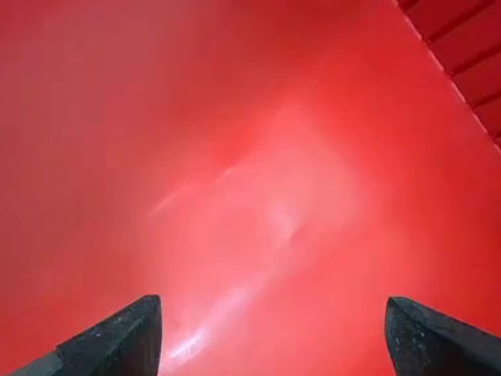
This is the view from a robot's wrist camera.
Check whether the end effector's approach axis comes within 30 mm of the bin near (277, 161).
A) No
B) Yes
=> B)
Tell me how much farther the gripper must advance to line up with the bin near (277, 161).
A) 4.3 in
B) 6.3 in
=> B)
